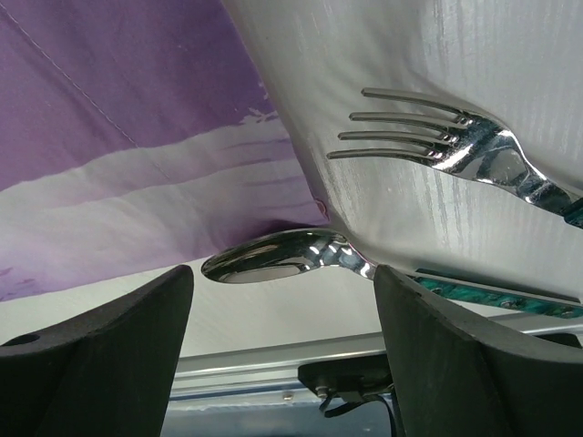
What's the range from the camera to point column 539, row 315 (inches)? Roughly is fine. Just the number. 9
Depth to point column 225, row 168, please. (in inches) Roughly is fine. Just the number. 5
What's the length of the vector from point column 312, row 252 to point column 558, row 105 (inches)? Roughly is fine. Just the number. 4
What depth does the camera see point column 366, row 135 at (inches)? Roughly is fine. Just the number. 5
